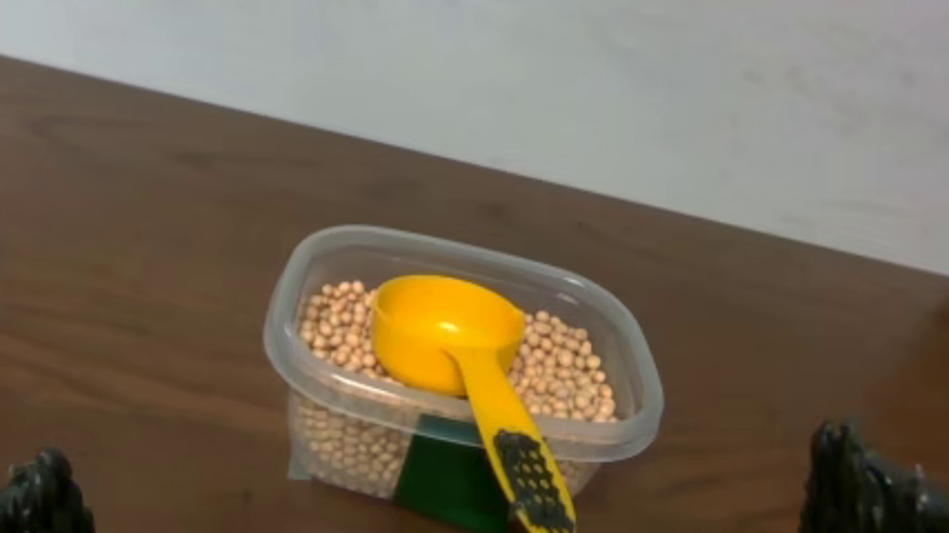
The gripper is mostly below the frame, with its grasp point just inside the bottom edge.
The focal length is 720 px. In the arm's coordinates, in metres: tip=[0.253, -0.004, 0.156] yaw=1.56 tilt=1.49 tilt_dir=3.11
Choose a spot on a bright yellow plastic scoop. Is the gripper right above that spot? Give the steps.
Bright yellow plastic scoop: pixel (443, 347)
Where the gripper would land: below the picture
Error right in the picture ~ 0.023 m
Error up in the picture ~ 0.160 m
Picture right, in the arm's axes = (cos(yaw), sin(yaw)) = (cos(1.56), sin(1.56)) = (0.011, 1.000)
Picture up, in the arm's axes = (-sin(yaw), cos(yaw)) = (-1.000, 0.011)
Move = error right * picture right + error up * picture up = 0.023 * (0.011, 1.000) + 0.160 * (-1.000, 0.011) = (-0.160, 0.025) m
Target = tip + move = (0.253, -0.004) + (-0.160, 0.025) = (0.093, 0.021) m
Length of the move = sqrt((-0.160)**2 + 0.025**2) = 0.162 m
Lined up (within 0.02 m)? 0.162 >= 0.02, so no
